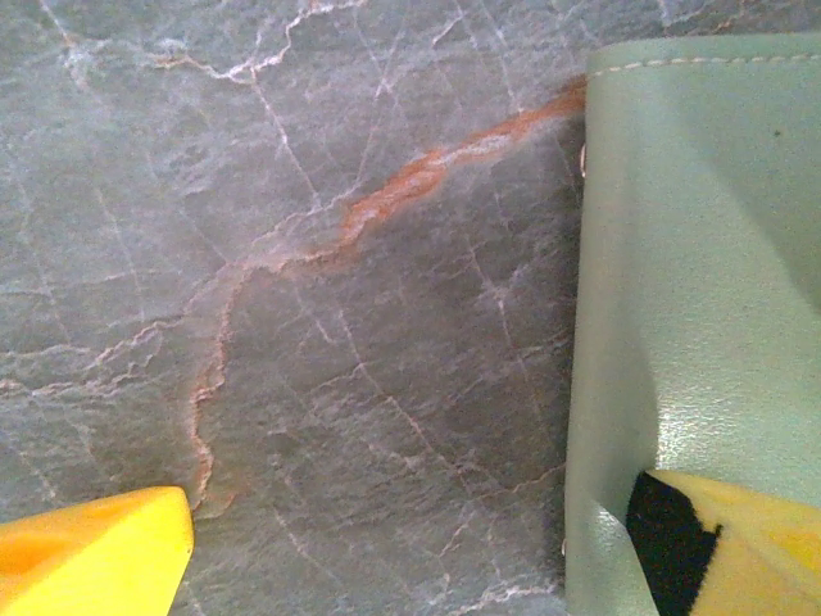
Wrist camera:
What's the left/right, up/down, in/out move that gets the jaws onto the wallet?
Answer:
right by 0.050 m / up by 0.026 m / forward by 0.006 m
